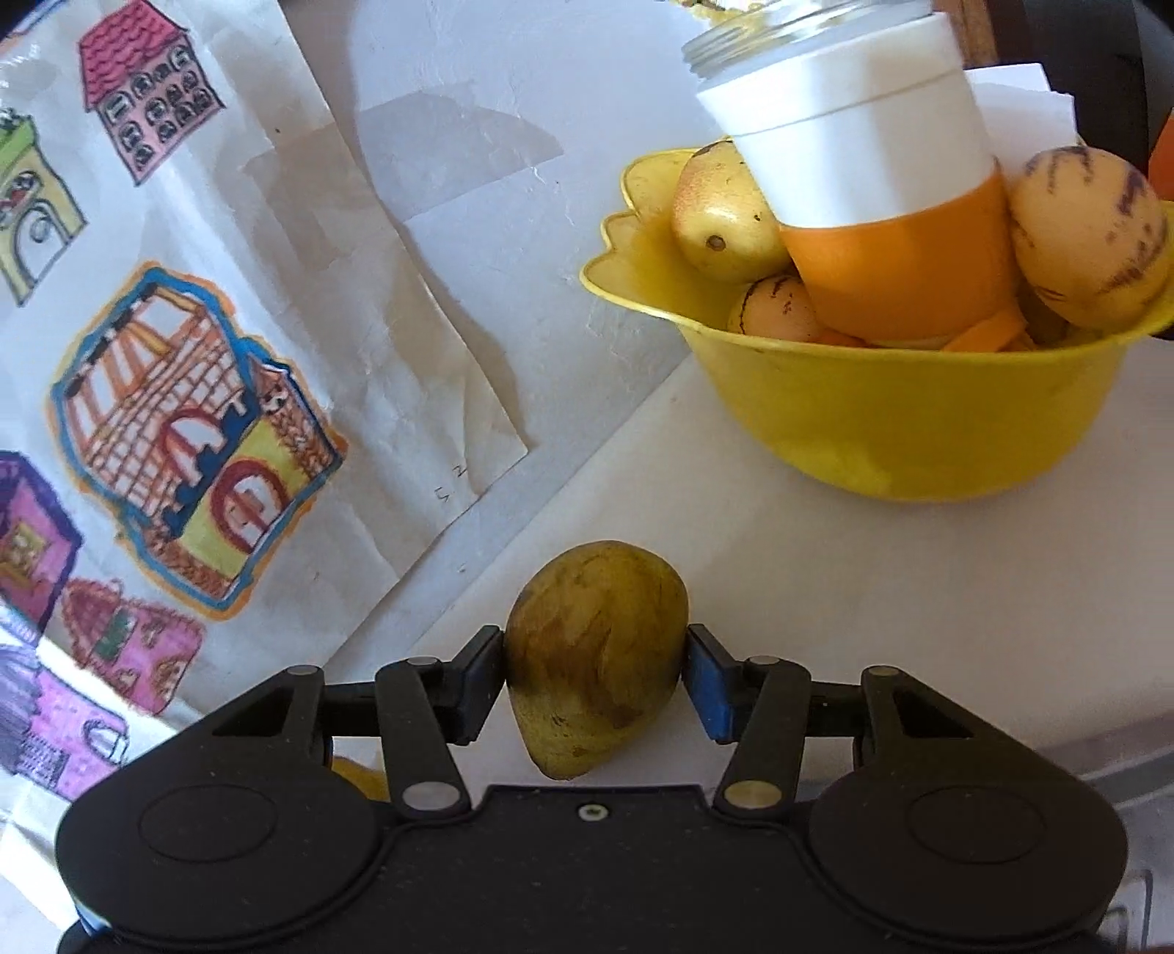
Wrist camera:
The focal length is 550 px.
From this photo, how wide is the greenish mango? -> 0.042 m.
distance from camera to the greenish mango? -> 0.120 m.
